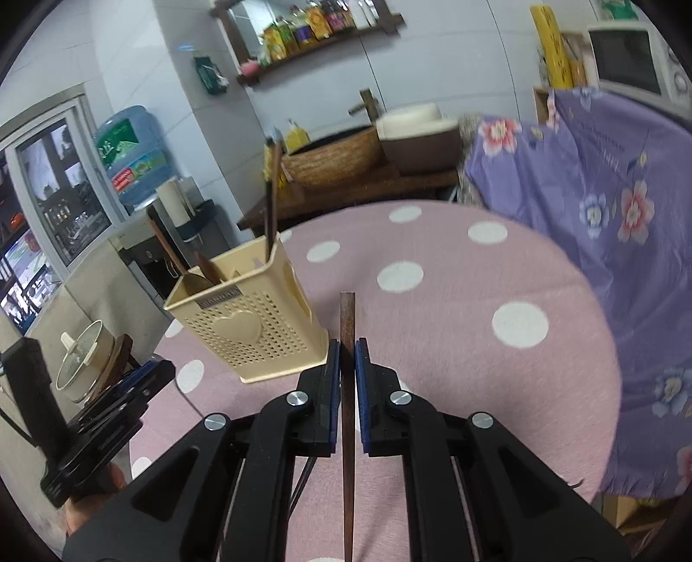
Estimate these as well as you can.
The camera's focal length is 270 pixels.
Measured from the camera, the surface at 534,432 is 16.3 centimeters away.
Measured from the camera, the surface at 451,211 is 49.1 centimeters away.
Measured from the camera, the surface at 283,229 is 98.3 centimeters away.
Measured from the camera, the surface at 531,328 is 24.5 centimeters away.
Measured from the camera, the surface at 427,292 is 35.0 centimeters away.
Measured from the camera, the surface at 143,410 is 13.7 centimeters away.
